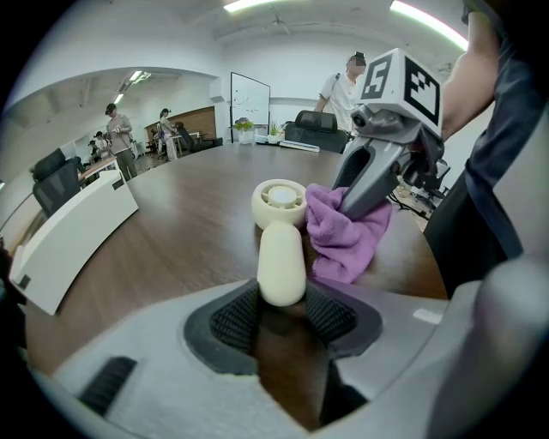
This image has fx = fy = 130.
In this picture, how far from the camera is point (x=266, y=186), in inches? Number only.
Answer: 5.5
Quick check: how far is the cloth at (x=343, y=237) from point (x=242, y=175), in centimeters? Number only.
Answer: 26.8
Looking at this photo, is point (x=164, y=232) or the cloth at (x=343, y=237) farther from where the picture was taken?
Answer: point (x=164, y=232)
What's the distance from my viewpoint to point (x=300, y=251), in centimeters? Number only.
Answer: 11.0
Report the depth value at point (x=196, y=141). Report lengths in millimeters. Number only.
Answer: 2714
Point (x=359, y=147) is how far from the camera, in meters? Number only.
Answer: 0.140
